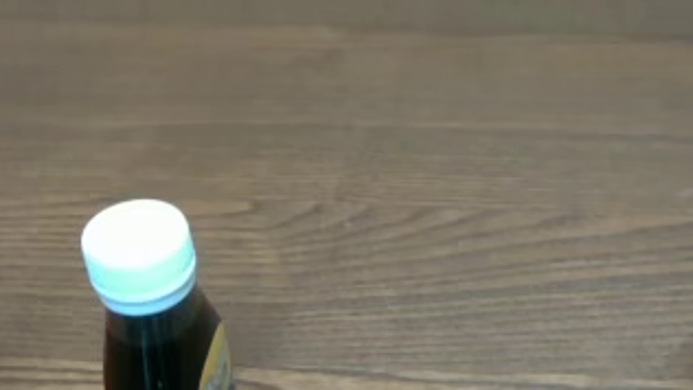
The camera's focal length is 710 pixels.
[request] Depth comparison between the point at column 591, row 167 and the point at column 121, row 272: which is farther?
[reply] point at column 591, row 167
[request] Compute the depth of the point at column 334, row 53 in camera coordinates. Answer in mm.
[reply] 564
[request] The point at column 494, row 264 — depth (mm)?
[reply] 358
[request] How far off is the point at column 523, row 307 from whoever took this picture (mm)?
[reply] 332
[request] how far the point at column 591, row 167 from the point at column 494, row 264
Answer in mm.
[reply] 115
